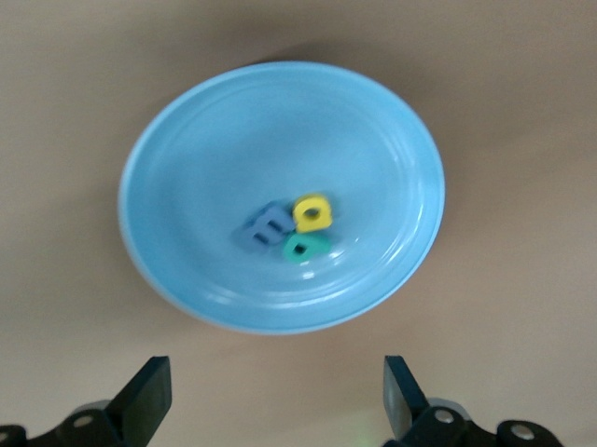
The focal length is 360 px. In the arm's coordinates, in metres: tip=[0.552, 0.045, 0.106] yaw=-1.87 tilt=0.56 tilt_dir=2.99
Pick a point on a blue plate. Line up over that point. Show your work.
Blue plate: pixel (262, 134)
Where the gripper would land: (270, 231)
Gap right in the image ≈ 0.001 m
Gap up in the image ≈ 0.066 m
Image right, in the arm's axes = (cos(yaw), sin(yaw)) = (cos(-1.87), sin(-1.87)) = (-0.295, -0.956)
Image up, in the arm's axes = (-sin(yaw), cos(yaw)) = (0.956, -0.295)
Move = gap right × image right + gap up × image up = 0.001 × (-0.295, -0.956) + 0.066 × (0.956, -0.295) = (0.063, -0.020) m
Goal = tip + move = (0.552, 0.045) + (0.063, -0.020) = (0.615, 0.025) m
Distance to move = √(0.063² + (-0.020)²) = 0.066 m
Lined up before moving (within 0.02 m)? 0.066 ≥ 0.02, so no
